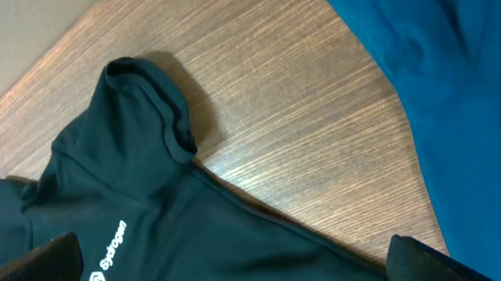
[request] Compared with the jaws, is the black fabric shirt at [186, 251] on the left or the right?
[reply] left
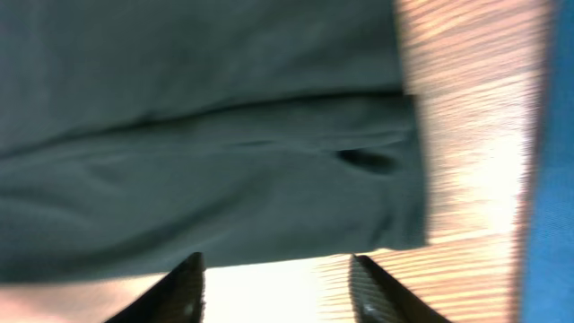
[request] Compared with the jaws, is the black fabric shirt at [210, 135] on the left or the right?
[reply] left
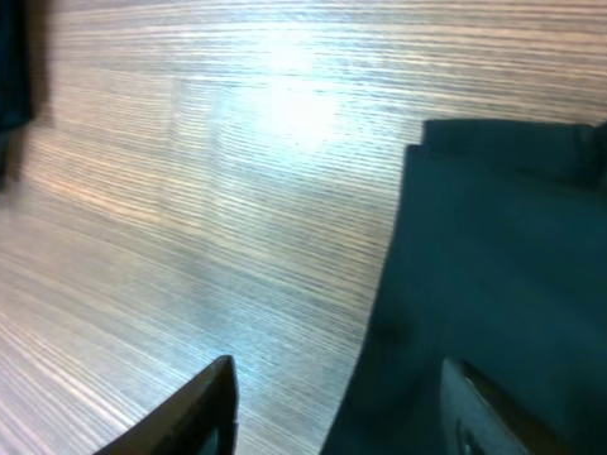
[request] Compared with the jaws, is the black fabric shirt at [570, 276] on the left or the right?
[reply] right
